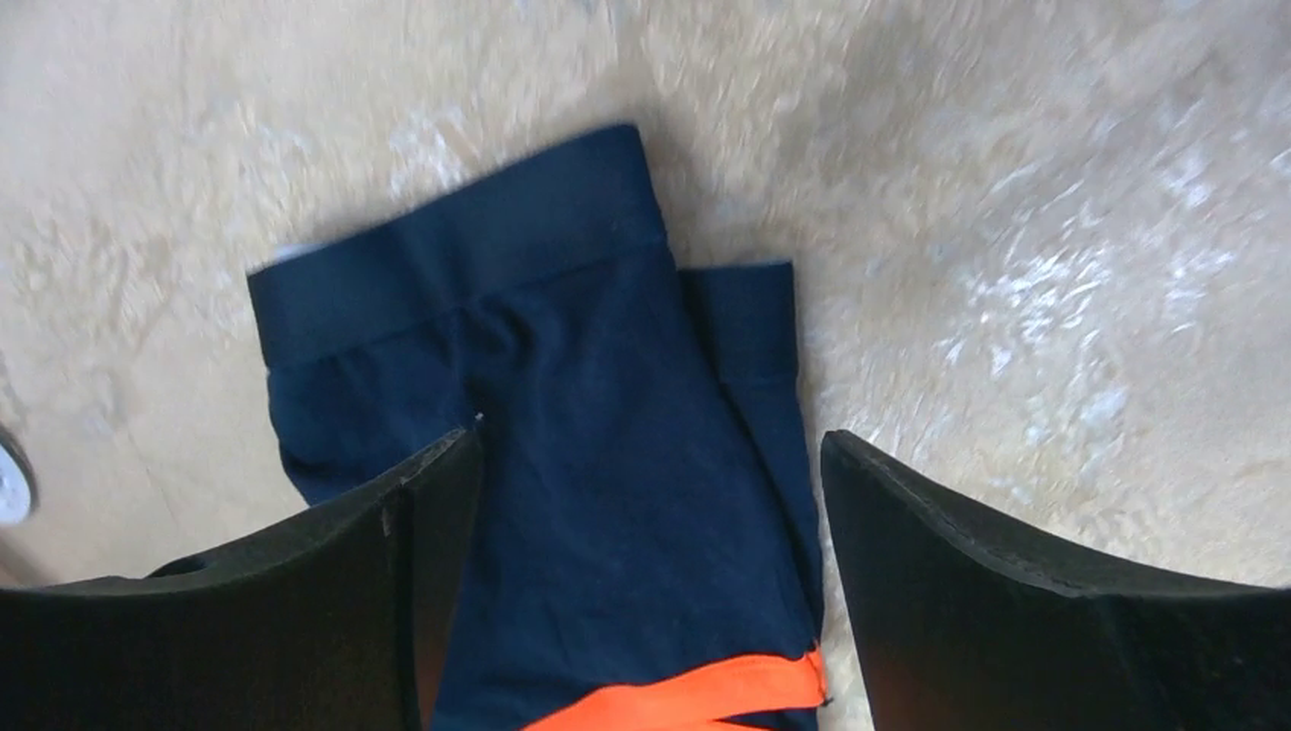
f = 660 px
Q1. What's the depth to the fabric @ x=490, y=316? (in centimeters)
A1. 19.1 cm.

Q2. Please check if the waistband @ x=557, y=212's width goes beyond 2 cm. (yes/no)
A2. Yes.

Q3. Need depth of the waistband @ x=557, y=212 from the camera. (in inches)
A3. 7.0 in.

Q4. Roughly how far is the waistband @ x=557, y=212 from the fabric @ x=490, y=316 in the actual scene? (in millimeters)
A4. 37 mm.

